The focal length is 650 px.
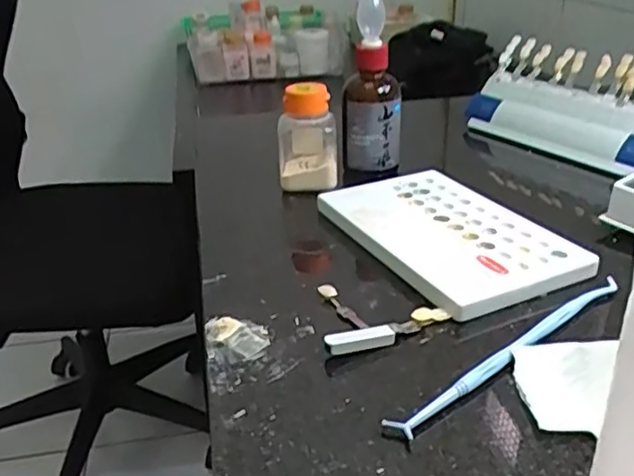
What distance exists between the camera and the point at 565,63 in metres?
0.544

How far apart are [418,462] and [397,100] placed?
0.293 meters

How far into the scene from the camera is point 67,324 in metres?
0.942

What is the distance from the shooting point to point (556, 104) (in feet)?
1.756

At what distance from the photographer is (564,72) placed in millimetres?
543

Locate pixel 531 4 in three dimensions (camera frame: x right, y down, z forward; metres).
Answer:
(0.473, -0.514, 1.432)

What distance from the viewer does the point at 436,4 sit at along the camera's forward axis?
4.519ft

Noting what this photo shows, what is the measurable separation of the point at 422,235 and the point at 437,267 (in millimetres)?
41

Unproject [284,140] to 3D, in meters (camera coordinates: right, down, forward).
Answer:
(-0.024, -0.071, 0.473)

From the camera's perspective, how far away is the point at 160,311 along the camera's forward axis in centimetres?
95.0

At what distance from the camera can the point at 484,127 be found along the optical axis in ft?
1.885

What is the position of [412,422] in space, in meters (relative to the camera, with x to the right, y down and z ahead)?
(0.037, 0.072, 0.253)

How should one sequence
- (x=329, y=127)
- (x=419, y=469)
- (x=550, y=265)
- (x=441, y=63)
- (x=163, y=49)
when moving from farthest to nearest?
1. (x=163, y=49)
2. (x=441, y=63)
3. (x=329, y=127)
4. (x=550, y=265)
5. (x=419, y=469)

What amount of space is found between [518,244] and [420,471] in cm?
17.1

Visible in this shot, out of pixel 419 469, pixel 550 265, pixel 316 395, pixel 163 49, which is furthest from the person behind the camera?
pixel 163 49

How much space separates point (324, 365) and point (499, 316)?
96 mm

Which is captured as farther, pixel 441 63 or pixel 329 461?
pixel 441 63

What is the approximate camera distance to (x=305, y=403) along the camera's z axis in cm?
27.0

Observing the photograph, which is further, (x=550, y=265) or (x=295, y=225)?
(x=295, y=225)

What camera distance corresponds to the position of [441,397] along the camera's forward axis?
263mm

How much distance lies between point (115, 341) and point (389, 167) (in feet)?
4.031

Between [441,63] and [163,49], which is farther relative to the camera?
[163,49]

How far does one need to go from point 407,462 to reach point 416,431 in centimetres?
1.4
